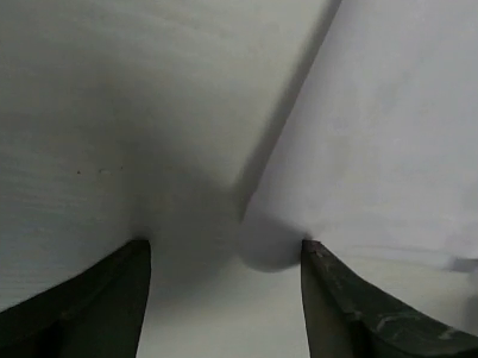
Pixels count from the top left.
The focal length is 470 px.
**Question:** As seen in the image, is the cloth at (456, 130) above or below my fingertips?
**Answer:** above

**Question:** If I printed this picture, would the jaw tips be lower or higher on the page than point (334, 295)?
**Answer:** higher

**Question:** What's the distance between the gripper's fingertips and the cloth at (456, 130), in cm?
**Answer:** 9.5

